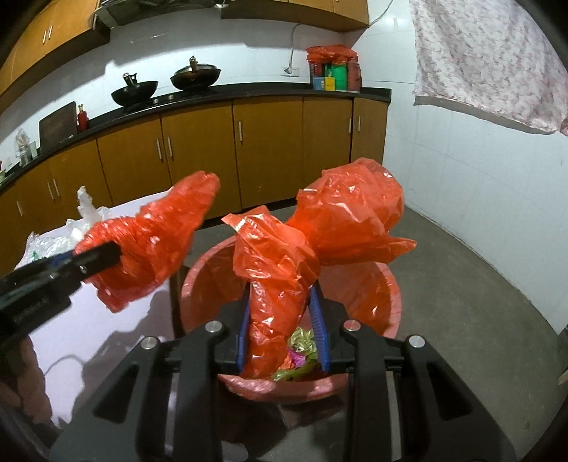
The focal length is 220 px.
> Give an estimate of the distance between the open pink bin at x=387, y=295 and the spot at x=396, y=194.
18.9 cm
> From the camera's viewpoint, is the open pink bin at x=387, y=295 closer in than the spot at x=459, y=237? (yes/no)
yes
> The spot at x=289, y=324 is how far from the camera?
8.8 cm
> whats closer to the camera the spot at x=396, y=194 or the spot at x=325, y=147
the spot at x=396, y=194
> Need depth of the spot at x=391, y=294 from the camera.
23.6 cm
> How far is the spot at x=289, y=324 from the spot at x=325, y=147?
137.8 cm
